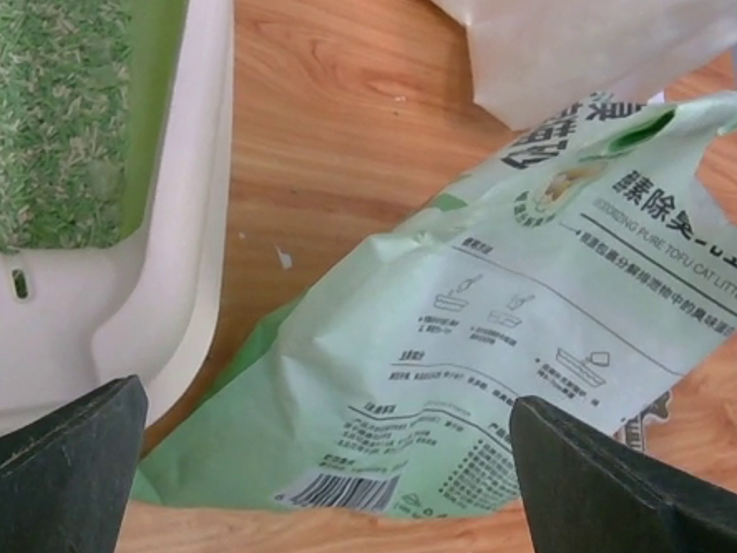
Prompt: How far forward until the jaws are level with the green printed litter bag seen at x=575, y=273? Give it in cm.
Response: 10.4

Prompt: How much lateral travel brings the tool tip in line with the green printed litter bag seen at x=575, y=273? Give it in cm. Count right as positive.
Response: +9.8

